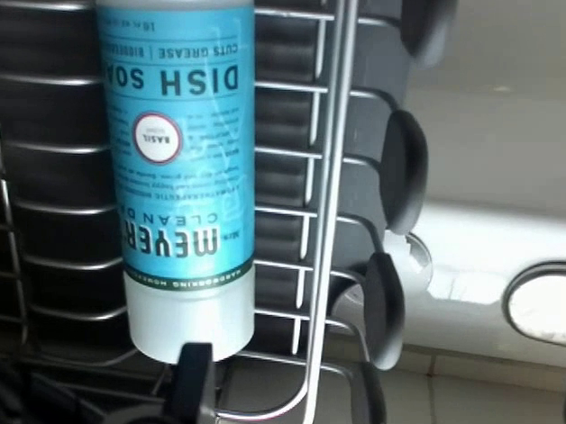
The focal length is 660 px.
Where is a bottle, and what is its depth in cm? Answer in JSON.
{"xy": [175, 13], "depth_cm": 23.5}
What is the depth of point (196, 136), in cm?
25.8
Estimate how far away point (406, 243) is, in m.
0.379
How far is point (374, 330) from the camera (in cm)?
26.9
